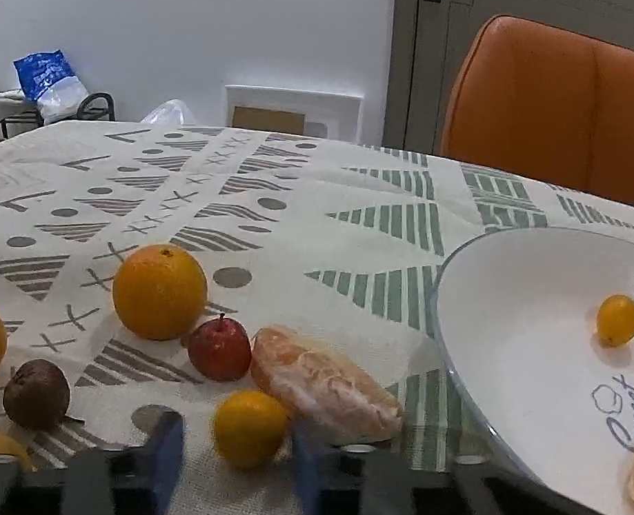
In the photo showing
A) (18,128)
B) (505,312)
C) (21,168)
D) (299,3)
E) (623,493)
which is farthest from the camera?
(18,128)

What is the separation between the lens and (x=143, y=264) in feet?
0.666

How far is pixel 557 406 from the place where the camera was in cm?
18.8

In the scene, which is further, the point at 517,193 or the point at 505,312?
the point at 517,193

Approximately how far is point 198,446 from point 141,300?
6.7 centimetres

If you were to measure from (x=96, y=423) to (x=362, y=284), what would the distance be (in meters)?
0.143

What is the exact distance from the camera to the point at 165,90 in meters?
1.741

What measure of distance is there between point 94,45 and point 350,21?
959mm

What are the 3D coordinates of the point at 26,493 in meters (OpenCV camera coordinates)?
(-0.050, 0.041, 0.072)

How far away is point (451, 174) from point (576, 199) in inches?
4.61

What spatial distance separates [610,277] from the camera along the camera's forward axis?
0.244m

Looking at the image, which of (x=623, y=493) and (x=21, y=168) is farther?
(x=21, y=168)

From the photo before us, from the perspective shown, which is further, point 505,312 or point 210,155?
point 210,155

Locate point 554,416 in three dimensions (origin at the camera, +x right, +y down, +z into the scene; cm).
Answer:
(9.7, 6.0, 18.3)

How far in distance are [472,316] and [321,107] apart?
1.526 m

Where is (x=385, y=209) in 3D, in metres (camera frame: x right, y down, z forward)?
(0.045, -0.031, 0.336)

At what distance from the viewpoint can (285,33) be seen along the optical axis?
157.5 cm

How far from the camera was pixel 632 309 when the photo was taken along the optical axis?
0.217 m

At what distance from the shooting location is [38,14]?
168.0cm

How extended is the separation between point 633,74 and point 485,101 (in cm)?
28.0

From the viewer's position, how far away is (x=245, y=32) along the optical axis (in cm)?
159.7

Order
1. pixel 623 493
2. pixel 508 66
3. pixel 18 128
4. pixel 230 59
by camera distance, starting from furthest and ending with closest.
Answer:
pixel 18 128, pixel 230 59, pixel 508 66, pixel 623 493

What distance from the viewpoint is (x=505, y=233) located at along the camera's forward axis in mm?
244
